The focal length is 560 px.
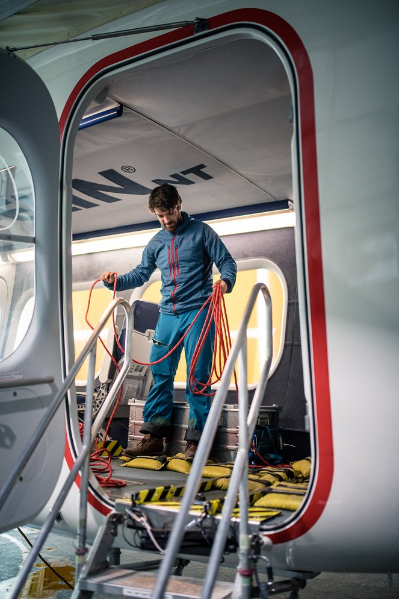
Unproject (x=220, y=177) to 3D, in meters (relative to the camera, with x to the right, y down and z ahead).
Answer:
(0.20, -1.16, 5.32)

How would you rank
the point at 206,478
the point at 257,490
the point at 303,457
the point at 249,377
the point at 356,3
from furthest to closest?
the point at 249,377, the point at 303,457, the point at 206,478, the point at 257,490, the point at 356,3

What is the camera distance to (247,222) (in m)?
6.19

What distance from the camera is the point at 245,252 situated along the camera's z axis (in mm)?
6223

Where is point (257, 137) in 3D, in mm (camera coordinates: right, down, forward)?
(471, -1309, 4488)

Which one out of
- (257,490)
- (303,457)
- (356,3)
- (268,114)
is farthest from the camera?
(303,457)

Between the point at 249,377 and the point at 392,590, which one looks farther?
the point at 249,377

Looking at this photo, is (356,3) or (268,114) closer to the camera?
(356,3)

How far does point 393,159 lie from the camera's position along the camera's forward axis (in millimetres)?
2318

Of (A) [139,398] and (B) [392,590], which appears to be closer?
(B) [392,590]

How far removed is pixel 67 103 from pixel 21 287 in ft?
3.75

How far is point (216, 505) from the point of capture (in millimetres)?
2539

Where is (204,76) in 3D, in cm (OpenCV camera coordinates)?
(3, -143, 356)

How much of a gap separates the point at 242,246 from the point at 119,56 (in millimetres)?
3412

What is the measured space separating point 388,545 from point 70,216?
231 cm

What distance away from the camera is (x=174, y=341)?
4117 millimetres

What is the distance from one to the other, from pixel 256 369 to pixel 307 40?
4.18 meters

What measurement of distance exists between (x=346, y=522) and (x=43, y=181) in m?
2.20

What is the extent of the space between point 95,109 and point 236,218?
2.47 metres

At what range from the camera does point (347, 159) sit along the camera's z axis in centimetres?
240

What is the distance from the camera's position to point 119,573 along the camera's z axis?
2.39 meters

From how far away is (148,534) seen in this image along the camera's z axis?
255cm

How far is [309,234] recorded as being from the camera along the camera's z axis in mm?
2451
